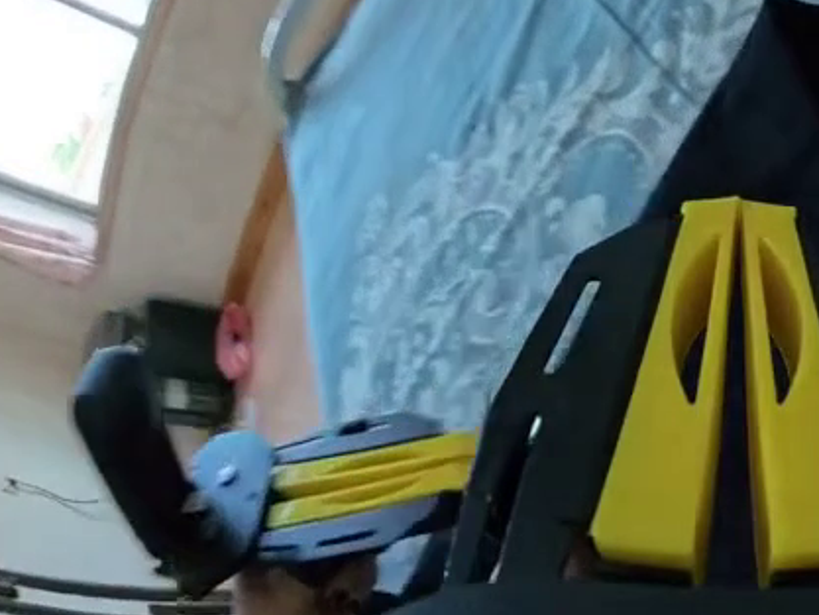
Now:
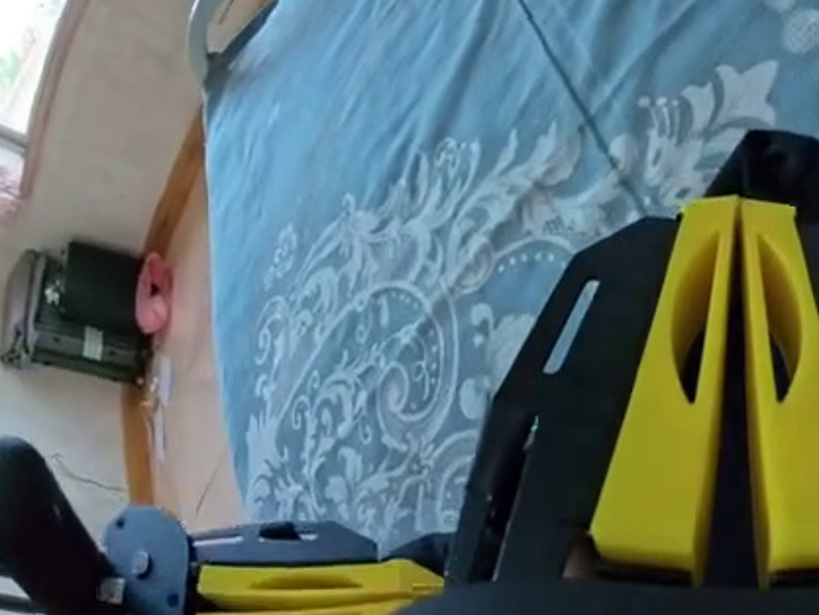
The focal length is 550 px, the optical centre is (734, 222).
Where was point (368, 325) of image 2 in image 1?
[457, 248]
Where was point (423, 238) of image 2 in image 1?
[502, 165]
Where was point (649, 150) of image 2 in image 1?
[683, 46]
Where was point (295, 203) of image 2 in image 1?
[384, 176]
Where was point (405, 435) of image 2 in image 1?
[490, 330]
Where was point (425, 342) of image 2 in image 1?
[508, 245]
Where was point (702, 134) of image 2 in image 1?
[723, 25]
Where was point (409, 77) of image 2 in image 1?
[480, 49]
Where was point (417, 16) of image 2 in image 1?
[482, 3]
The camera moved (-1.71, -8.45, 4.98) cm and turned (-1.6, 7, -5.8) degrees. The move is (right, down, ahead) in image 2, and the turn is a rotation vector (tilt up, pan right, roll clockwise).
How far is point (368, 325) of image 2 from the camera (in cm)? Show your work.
Match in image 1: (457, 248)
Lens distortion: too large to triangulate
Depth ≈ 32.4 cm
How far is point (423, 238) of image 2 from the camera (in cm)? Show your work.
Match in image 1: (502, 165)
Lens distortion: too large to triangulate
Depth ≈ 32.0 cm
